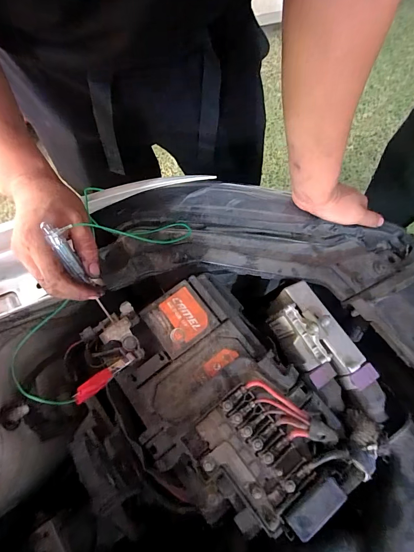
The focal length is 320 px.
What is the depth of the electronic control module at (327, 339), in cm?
41.3
